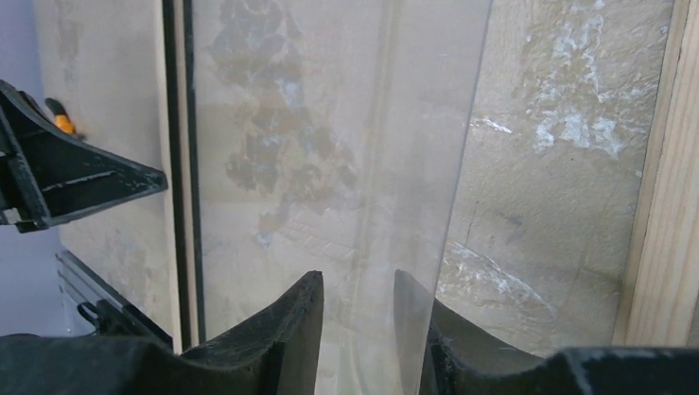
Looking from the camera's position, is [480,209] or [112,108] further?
[112,108]

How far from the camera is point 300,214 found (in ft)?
0.831

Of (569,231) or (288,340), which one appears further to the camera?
(569,231)

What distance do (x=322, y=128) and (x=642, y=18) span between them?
0.497 ft

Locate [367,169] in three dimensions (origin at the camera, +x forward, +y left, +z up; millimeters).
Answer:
(212, -9, 14)

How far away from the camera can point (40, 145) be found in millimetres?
288

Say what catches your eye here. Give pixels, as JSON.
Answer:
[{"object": "clear pane", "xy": [333, 119]}]

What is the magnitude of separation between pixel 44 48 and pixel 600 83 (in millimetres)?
708

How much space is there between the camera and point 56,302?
2.271 ft

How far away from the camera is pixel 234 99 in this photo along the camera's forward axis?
0.287m

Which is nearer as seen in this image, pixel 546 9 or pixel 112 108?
pixel 546 9

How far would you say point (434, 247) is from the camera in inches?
7.46

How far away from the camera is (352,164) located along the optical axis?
21.9 centimetres

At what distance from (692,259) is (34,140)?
0.365 metres

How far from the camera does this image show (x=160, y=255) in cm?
40.5

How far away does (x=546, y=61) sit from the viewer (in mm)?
148

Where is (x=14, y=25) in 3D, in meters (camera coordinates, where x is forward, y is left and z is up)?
(0.596, 0.472, 0.243)

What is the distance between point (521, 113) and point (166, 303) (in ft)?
1.253
